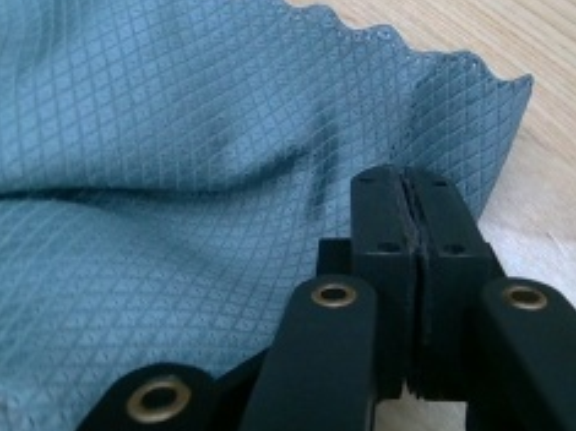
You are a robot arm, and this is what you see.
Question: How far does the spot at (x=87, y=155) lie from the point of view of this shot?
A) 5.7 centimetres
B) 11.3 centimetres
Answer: B) 11.3 centimetres

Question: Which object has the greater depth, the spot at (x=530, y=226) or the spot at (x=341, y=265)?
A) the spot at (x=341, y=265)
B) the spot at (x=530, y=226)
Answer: B) the spot at (x=530, y=226)

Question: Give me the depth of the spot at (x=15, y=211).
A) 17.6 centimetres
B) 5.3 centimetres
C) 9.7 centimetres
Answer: C) 9.7 centimetres

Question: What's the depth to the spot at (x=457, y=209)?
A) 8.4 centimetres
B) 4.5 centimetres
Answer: A) 8.4 centimetres

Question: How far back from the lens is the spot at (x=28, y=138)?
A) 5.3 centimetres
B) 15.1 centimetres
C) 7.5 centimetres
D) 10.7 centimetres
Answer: D) 10.7 centimetres

